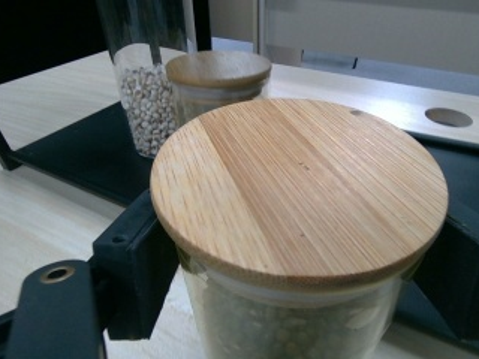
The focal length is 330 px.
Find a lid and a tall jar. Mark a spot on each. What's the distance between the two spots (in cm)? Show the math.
Lid: at (300, 190), depth ≈ 7.0 cm
Tall jar: at (141, 23), depth ≈ 22.9 cm
Offset across the image ≈ 14.6 cm
Depth offset = 22.9 - 7.0 = 15.9 cm
Total distance = sqrt(offset across the image^2 + depth offset^2) = sqrt(14.6^2 + 15.9^2) = 21.6 cm
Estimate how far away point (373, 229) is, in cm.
6.2
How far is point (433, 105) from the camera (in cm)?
45.1
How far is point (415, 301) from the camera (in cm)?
20.1
